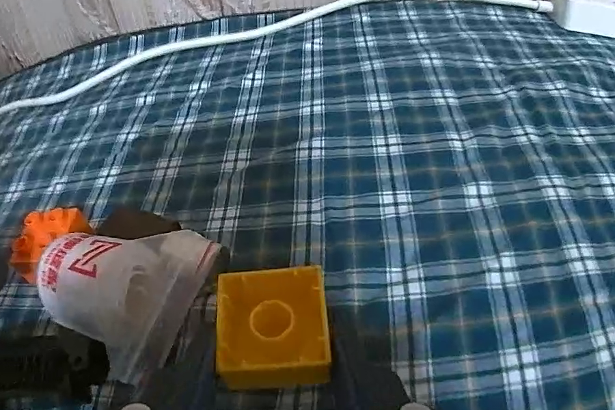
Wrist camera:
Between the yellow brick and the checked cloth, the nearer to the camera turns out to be the yellow brick.
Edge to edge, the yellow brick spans 3.1 centimeters.
